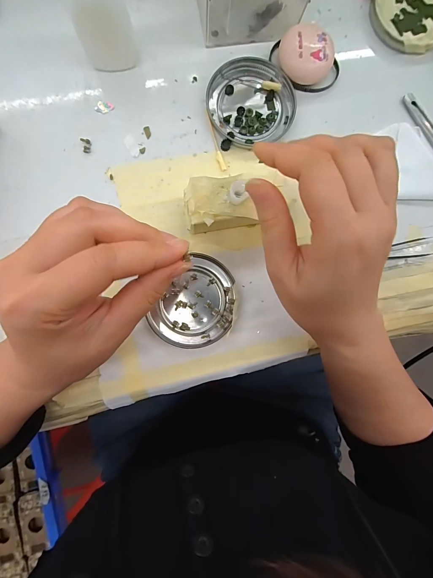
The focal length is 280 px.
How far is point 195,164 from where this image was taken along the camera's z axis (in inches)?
9.94

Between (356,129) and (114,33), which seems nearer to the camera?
(114,33)

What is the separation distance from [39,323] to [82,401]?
0.140 metres

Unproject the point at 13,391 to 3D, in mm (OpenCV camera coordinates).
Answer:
(-122, 62, 167)

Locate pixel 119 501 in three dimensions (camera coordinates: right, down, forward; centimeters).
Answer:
(-6.8, 14.8, 19.5)

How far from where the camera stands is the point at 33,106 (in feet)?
0.799

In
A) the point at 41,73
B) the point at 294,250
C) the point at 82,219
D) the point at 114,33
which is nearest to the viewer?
the point at 82,219

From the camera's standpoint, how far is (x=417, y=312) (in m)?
0.258

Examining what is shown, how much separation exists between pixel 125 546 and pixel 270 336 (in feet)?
0.570

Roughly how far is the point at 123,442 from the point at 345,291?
0.390 meters

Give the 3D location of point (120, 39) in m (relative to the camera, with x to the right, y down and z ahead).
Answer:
(-0.078, -0.201, 0.225)

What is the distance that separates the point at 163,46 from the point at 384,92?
21.2 cm

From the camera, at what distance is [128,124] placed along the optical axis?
249 millimetres

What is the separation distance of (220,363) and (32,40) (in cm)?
32.9

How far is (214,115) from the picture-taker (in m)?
0.253

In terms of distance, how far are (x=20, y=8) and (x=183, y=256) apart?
29.1 cm

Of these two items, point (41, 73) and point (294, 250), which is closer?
point (294, 250)

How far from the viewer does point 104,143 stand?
0.246 m

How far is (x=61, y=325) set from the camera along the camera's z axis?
13.3cm

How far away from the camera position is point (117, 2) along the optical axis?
205mm

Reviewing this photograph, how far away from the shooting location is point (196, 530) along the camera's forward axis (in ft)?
0.580

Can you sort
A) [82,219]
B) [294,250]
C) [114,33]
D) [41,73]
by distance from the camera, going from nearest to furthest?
[82,219]
[294,250]
[114,33]
[41,73]
